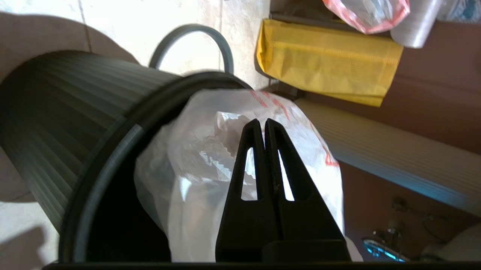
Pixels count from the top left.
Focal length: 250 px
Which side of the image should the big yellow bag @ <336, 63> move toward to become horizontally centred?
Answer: left
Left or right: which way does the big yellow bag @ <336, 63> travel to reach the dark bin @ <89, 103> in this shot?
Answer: left
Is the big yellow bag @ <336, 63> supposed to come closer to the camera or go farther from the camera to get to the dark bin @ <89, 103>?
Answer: closer
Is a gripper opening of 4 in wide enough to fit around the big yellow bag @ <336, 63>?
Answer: No
